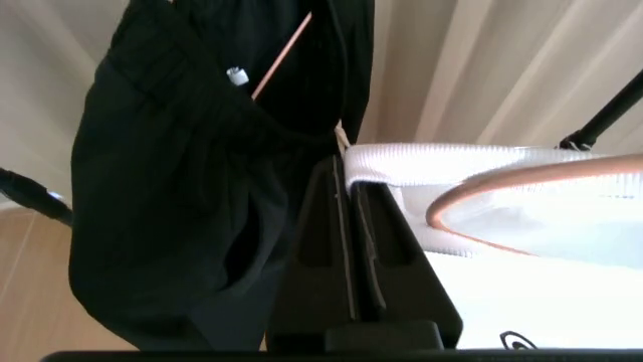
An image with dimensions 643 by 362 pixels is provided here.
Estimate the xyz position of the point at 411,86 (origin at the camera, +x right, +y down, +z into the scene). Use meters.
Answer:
(0.236, -0.244, 0.828)

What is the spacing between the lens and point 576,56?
0.739 m

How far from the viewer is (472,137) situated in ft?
3.278

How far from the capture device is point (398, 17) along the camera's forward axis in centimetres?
67.1

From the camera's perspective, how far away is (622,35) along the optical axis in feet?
2.251

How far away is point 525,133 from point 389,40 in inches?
22.50

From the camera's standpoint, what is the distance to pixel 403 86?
828 mm

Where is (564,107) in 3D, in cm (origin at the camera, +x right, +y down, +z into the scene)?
(67.7, -20.8, 88.7)

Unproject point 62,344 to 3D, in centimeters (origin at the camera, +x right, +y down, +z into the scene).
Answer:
(-79.3, 50.2, 99.6)

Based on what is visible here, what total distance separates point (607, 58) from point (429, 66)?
0.402 meters

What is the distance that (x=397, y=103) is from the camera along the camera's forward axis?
87.6 cm

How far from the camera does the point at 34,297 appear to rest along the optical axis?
1.083m

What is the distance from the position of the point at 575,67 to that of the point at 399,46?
0.431 meters

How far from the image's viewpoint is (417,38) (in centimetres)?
71.3

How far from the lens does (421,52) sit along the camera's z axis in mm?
741

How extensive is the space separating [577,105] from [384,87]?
1.781 feet

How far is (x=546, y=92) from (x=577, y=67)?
8.3 cm
